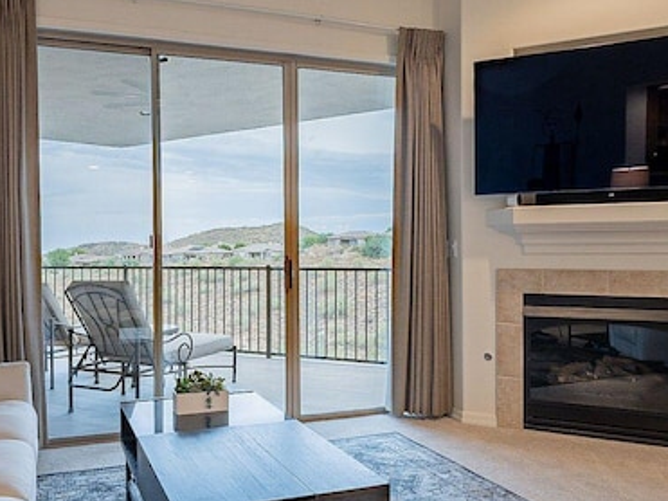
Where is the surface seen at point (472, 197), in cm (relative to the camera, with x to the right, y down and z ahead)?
(86, -34, 406)

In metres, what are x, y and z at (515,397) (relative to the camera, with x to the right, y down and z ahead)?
(1.10, 0.91, 3.97)

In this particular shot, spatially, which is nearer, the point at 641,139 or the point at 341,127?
the point at 641,139

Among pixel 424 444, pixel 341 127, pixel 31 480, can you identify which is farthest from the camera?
pixel 341 127

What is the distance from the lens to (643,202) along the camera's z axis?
142 inches

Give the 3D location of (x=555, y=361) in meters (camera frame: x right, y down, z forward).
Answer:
(1.32, 0.68, 3.96)

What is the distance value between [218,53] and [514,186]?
6.44 ft

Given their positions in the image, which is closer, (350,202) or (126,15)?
(126,15)

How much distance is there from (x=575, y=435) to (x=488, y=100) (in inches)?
81.5

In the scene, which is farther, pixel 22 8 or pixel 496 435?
pixel 496 435

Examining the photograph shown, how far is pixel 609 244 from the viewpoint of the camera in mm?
3809

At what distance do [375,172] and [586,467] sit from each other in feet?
7.10

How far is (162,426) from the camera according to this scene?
2.32 meters

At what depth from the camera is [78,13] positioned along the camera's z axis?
324 cm

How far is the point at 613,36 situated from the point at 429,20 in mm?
1129

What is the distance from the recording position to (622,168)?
3.61 m

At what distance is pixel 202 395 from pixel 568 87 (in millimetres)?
2713

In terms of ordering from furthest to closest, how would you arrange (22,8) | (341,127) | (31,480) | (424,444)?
1. (341,127)
2. (424,444)
3. (22,8)
4. (31,480)

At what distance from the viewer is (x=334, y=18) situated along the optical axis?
13.0 ft

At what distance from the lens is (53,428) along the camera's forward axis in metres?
3.32

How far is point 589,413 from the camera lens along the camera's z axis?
388 centimetres

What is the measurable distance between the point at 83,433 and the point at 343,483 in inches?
86.1

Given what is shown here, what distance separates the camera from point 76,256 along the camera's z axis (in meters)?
3.40
